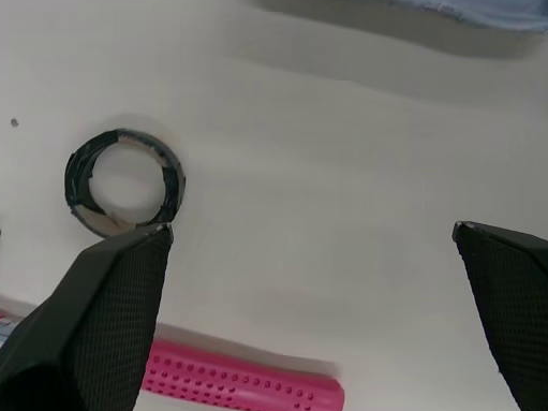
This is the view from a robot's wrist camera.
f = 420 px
the tape roll at column 123, row 180 vs point column 545, row 321 depth delta: 10 cm
point column 506, row 357 distance from viewpoint: 8 cm
point column 393, row 28 depth estimate: 16 cm
